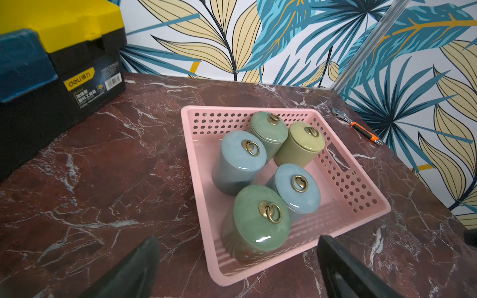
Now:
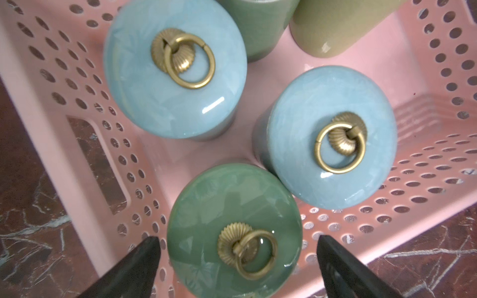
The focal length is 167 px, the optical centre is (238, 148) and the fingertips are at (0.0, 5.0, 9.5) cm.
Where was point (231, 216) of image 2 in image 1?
[263, 198]
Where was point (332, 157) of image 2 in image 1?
[297, 186]
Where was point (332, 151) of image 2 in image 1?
[297, 184]
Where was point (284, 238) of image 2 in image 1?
[284, 212]
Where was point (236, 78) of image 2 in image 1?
[264, 159]
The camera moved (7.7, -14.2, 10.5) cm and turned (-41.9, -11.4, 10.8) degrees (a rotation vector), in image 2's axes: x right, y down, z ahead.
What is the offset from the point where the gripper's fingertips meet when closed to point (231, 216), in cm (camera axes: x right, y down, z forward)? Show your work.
Match in image 1: (263, 198)
Lens distortion: small
Without the rotation = (263, 198) rotated by (41.9, 11.4, -10.8) degrees = (300, 58)
Shift in y = 58 − 216 = -158 px
Pixels from centre = 58 − 148 = -90 px
Depth = (focal length × move down − pixels from centre × move ahead) / shift = (167 × (-14.2) − (-90) × 10.5) / (-158) = (-2371.4 − (-945)) / (-158) = -1426.4 / (-158) = 9.0 cm
Right of the camera ≈ -0.4 cm
Down from the camera ≈ 3.4 cm
Offset = (right, down, depth) − fingertips = (-0.4, 3.4, 9.0) − (0.0, 5.0, 9.5) = (-0.4, -1.6, -0.5) cm
Between the fingers? maybe
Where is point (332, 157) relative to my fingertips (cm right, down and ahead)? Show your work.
Match in image 1: (297, 186)
Lens distortion: small
Without the rotation = (297, 186) rotated by (41.9, 11.4, -10.8) degrees = (346, 32)
Shift in y = 32 − 157 = -125 px
Pixels from centre = 32 − 148 = -116 px
Depth = (focal length × move down − pixels from centre × move ahead) / shift = (167 × (-14.2) − (-116) × 10.5) / (-125) = (-2371.4 − (-1218)) / (-125) = -1153.4 / (-125) = 9.2 cm
Right of the camera = (x − centre x) × depth / focal length = (332 − 238) × 9.2 / 167 = 5.2 cm
Down from the camera = (y − centre y) × depth / focal length = (157 − 148) × 9.2 / 167 = 0.5 cm
Offset = (right, down, depth) − fingertips = (5.2, 0.5, 9.2) − (0.0, 5.0, 9.5) = (5.2, -4.5, -0.3) cm
Between the fingers? no
